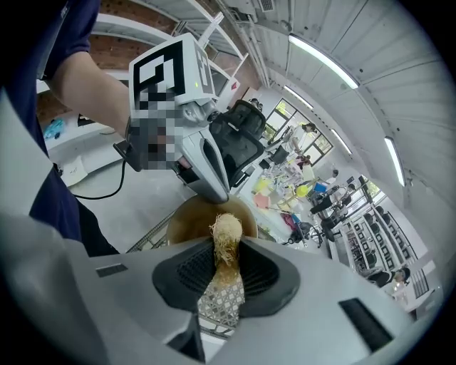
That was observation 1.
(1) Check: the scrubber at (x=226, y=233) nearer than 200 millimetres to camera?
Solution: yes
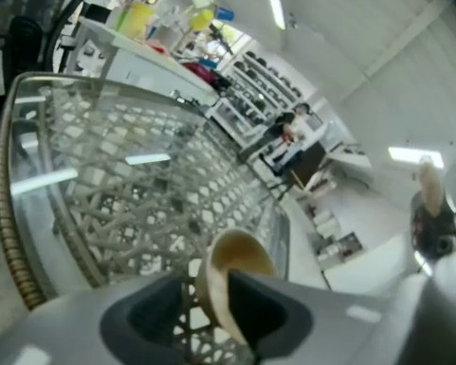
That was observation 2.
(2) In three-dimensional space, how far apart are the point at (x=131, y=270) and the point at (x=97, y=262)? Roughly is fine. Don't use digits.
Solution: thirty-two millimetres
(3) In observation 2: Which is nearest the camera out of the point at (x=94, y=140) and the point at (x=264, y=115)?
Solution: the point at (x=94, y=140)
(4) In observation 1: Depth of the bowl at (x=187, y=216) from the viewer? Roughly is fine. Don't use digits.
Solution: one hundred thirty-nine millimetres
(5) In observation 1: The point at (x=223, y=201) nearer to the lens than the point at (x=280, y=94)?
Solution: yes
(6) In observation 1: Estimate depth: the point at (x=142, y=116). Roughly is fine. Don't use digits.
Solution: sixty-seven millimetres
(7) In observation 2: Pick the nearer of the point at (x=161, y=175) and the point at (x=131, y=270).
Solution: the point at (x=131, y=270)
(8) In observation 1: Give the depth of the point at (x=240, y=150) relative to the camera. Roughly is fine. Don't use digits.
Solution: seven hundred ninety-nine millimetres
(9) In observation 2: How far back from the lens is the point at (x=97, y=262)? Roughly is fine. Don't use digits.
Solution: seventy-eight millimetres
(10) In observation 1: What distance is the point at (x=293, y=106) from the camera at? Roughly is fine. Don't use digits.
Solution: three thousand six hundred forty-eight millimetres
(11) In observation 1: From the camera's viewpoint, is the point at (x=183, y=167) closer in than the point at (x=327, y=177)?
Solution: yes
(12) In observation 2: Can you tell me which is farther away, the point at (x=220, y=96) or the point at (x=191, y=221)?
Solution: the point at (x=220, y=96)
